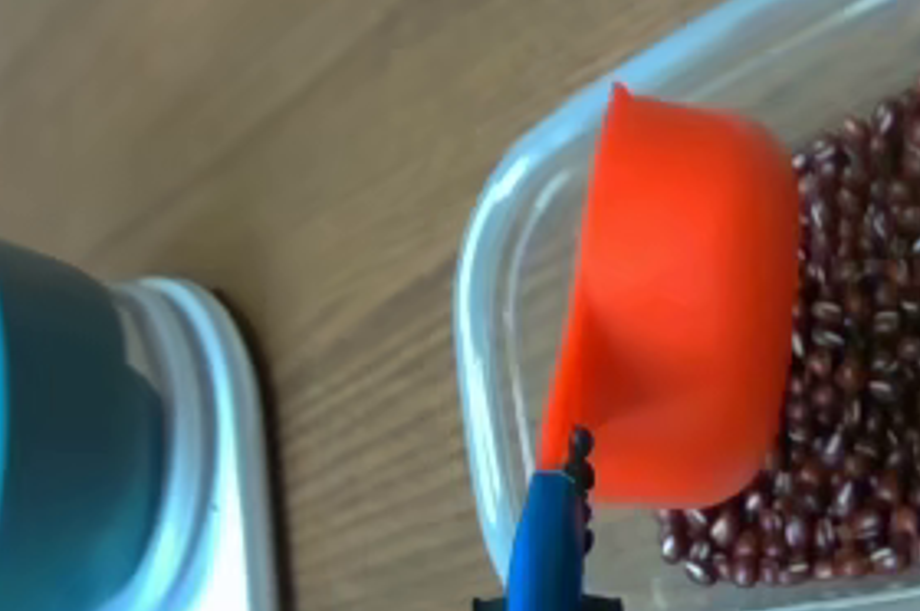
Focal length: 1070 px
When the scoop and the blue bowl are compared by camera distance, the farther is the blue bowl.
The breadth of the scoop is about 3 centimetres.
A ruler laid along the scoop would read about 6 centimetres.
